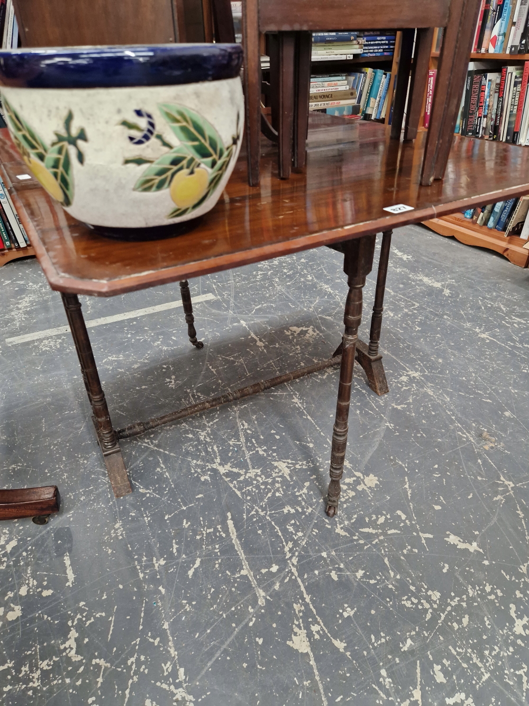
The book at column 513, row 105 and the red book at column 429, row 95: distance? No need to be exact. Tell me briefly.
roughly 0.3 m

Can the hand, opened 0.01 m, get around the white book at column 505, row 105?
no

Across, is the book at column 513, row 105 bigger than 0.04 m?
no

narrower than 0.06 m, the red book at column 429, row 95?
yes

